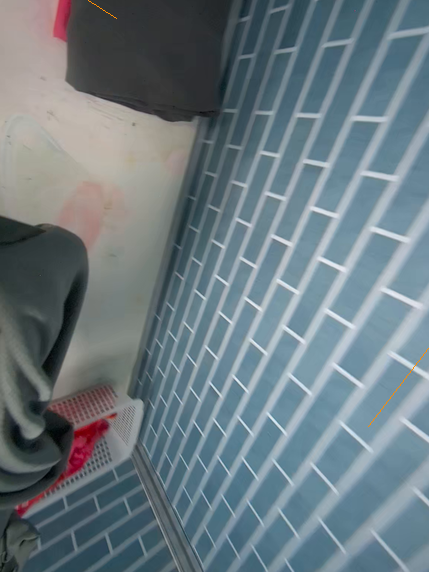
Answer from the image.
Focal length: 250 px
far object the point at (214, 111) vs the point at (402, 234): The point at (214, 111).
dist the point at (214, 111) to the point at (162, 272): 37.6 cm.
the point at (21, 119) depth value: 30.3 cm.
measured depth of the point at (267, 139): 40.2 cm.
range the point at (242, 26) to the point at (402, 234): 45.0 cm.
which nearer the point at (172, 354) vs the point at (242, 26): The point at (242, 26).
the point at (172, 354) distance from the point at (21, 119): 57.4 cm.
